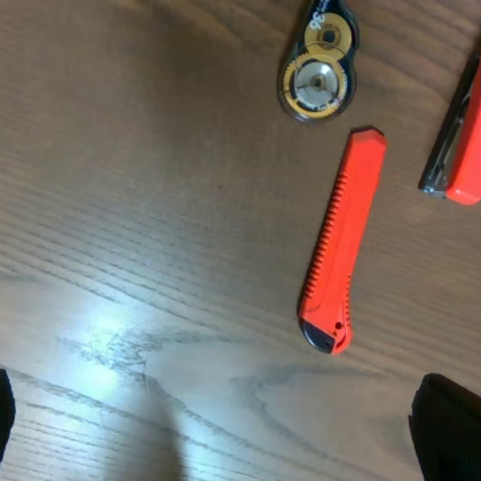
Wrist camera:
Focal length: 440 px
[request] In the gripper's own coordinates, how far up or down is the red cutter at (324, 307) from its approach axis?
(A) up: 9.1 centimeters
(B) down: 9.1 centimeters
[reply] B
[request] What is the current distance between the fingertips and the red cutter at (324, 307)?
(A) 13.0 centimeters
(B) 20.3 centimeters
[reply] B
